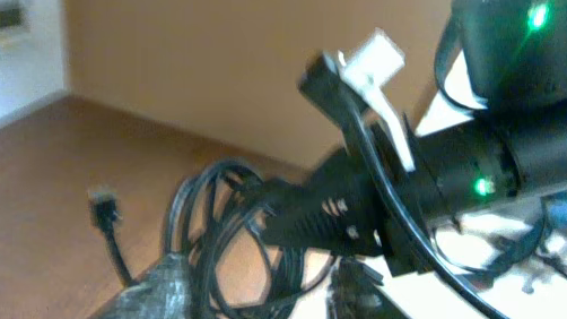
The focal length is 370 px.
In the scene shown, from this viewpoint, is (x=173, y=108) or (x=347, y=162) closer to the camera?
(x=347, y=162)

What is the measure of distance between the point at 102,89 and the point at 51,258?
0.530 m

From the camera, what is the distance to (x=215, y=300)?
21.5cm

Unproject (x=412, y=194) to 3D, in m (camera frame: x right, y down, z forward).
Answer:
(0.072, 0.019, 0.208)

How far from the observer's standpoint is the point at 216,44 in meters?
0.810

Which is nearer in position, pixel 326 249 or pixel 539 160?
pixel 539 160

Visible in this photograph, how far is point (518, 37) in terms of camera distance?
17.9cm

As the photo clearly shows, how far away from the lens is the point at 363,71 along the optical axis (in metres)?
0.197

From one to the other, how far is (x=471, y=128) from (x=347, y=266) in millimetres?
163

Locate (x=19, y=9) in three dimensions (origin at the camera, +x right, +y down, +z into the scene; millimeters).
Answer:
(-526, -298, 688)

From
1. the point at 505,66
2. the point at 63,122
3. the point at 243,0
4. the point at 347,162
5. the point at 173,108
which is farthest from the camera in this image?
the point at 173,108

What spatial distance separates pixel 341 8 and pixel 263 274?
0.526 m

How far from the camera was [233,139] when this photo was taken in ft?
3.029

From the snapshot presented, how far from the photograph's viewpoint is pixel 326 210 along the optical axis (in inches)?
9.21

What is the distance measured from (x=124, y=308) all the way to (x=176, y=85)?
0.869 m

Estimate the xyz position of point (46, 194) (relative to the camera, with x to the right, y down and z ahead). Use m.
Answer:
(-0.414, 0.060, 0.621)

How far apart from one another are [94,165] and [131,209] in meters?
0.148

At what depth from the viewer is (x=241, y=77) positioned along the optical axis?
0.838 metres

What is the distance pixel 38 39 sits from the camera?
777 millimetres

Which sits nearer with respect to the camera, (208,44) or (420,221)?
(420,221)

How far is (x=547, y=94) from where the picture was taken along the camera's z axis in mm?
190

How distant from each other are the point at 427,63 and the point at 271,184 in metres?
0.628

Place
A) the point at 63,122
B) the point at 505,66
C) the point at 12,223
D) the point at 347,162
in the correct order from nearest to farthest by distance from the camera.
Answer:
1. the point at 505,66
2. the point at 347,162
3. the point at 12,223
4. the point at 63,122
